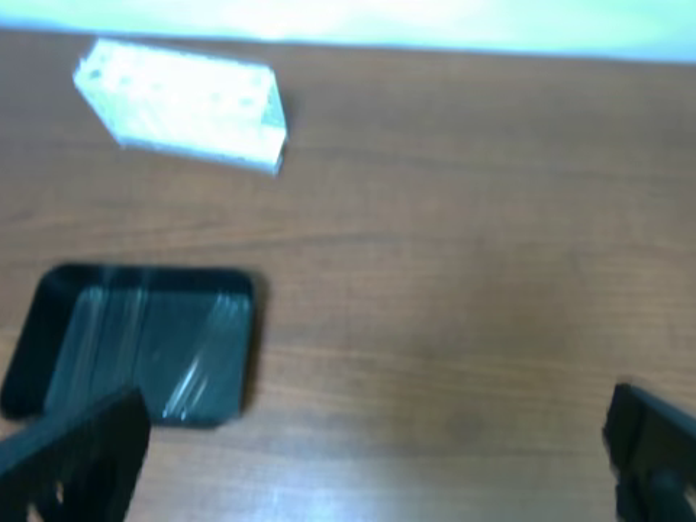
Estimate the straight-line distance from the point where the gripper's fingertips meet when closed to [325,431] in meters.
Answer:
0.31

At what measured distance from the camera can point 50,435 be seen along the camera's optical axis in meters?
0.08

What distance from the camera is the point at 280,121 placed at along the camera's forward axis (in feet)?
1.59

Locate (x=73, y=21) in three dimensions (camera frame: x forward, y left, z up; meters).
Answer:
(0.595, 0.332, 0.292)

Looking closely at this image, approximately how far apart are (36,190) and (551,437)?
0.54 m

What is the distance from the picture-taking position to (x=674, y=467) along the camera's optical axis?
7.0cm

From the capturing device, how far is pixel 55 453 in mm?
75

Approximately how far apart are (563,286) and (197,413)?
0.34 m

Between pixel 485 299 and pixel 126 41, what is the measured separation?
524mm

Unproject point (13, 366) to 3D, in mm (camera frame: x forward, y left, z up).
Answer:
(384, 261, -82)

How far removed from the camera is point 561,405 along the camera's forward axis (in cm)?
38.6

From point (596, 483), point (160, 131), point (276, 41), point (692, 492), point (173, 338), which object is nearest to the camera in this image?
point (692, 492)

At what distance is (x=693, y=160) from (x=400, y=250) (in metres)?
0.34

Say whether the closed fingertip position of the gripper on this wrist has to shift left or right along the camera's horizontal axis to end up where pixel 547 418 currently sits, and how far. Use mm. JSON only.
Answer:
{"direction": "right", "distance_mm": 160}

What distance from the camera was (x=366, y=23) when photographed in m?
0.56

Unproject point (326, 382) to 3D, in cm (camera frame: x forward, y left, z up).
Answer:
(40.3, 1.7, -10.3)

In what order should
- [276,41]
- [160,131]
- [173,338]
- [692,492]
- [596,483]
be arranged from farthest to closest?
[276,41]
[160,131]
[173,338]
[596,483]
[692,492]

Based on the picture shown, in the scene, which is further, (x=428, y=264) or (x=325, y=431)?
(x=428, y=264)

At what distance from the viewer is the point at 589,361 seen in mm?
401

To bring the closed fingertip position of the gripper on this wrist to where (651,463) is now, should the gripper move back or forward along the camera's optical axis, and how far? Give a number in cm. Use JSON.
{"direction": "back", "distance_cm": 2.2}

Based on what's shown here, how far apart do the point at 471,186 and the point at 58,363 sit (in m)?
0.42

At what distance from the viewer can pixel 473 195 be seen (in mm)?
479

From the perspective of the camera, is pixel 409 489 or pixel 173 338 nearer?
pixel 409 489

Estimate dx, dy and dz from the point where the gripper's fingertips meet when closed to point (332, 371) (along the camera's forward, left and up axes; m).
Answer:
(0.309, 0.019, -0.065)

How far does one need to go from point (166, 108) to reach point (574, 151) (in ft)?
1.37

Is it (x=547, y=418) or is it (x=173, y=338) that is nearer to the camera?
(x=547, y=418)

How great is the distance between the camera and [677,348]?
40.3 centimetres
